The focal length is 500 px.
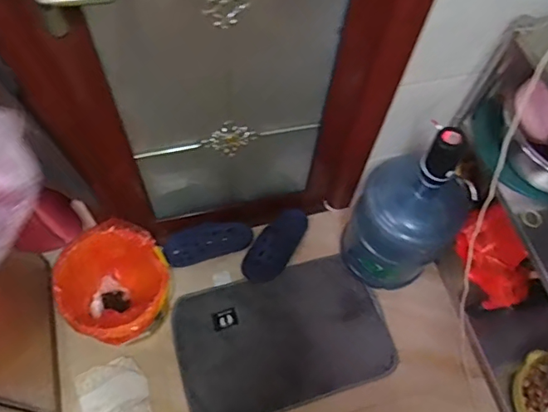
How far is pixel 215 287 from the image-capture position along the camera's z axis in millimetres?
1486

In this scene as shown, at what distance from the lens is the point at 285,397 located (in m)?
1.379

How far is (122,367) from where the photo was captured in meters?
1.342

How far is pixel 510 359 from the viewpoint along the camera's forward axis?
136.0cm

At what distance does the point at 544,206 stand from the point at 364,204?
404 mm

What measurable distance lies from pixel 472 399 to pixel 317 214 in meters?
0.677

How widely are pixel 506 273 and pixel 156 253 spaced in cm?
90.5

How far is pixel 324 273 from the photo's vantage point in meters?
1.525

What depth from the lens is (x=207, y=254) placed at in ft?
5.090

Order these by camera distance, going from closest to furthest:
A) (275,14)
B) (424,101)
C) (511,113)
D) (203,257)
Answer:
(275,14)
(511,113)
(424,101)
(203,257)

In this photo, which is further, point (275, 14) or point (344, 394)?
point (344, 394)

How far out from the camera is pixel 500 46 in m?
1.066

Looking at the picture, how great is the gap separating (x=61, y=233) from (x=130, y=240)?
245 mm

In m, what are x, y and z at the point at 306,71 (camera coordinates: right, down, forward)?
(0.071, -0.292, 1.098)

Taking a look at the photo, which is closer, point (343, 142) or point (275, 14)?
point (275, 14)

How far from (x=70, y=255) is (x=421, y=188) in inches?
34.23

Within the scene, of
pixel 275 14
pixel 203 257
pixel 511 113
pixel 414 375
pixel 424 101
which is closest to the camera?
pixel 275 14

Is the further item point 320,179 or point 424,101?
point 320,179

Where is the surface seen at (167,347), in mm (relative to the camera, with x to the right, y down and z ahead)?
(-293, 388, 1384)

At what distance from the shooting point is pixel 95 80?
102.7 cm

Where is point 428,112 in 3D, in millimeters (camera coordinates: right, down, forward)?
(386, -234, 1264)

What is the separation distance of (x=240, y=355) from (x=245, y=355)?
0.046 feet

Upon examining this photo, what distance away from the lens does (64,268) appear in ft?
4.107
